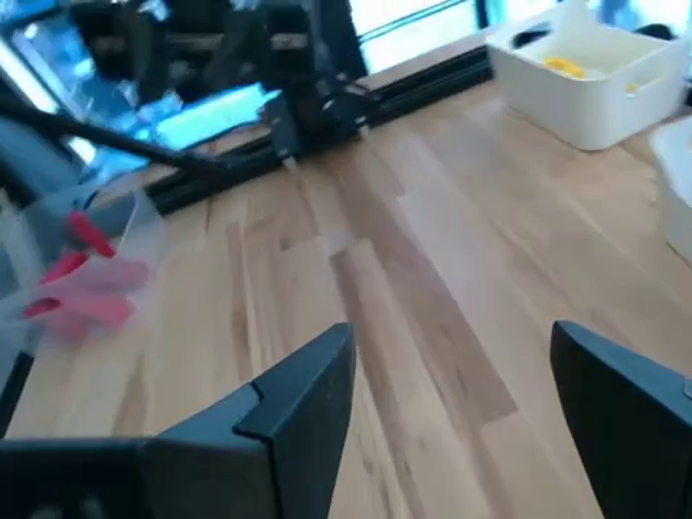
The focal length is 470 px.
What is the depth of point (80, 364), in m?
0.45
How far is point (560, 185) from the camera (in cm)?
45.5
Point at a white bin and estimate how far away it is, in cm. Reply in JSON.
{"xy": [596, 108], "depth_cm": 44.0}
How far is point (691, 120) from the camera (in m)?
0.34
